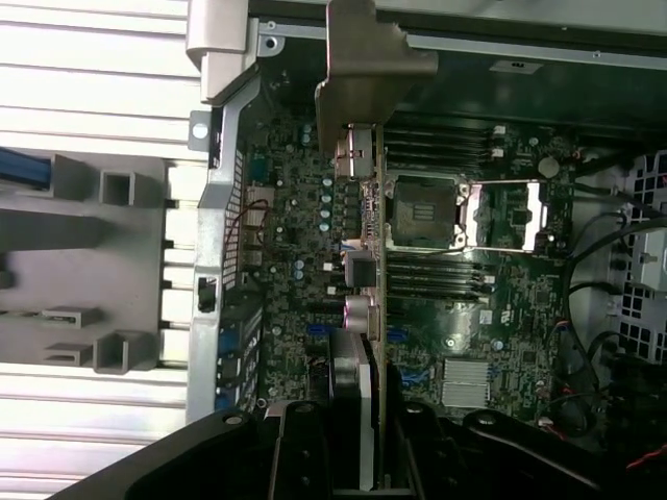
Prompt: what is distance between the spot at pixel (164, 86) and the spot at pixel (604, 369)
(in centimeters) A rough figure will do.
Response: 51

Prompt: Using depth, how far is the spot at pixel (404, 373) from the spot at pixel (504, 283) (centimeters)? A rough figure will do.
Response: 13

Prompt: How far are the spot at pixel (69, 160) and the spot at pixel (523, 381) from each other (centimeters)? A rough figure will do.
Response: 47

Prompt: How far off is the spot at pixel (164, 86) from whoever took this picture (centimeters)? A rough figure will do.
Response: 39

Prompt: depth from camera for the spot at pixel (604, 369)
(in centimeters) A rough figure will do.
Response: 40

